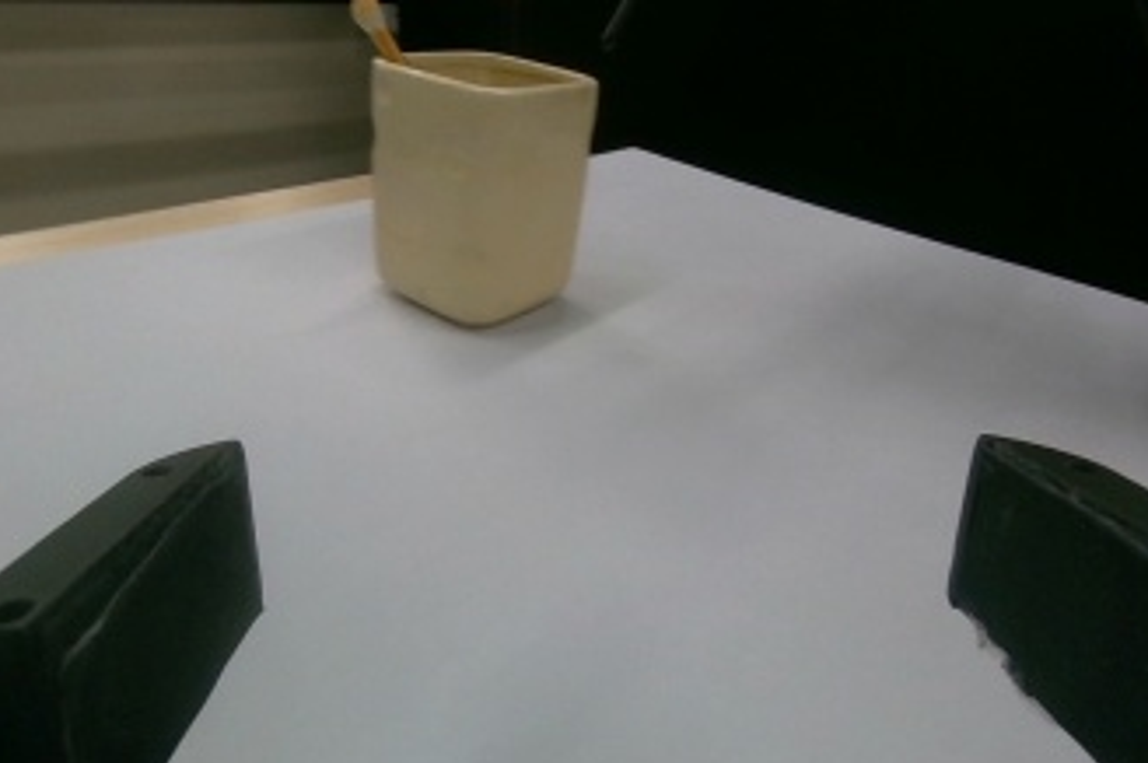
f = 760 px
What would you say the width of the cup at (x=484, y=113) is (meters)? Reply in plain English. The real width of the cup at (x=484, y=113) is roughly 0.096 meters.
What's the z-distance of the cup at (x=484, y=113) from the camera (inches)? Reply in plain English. The distance from the camera to the cup at (x=484, y=113) is 12.0 inches.
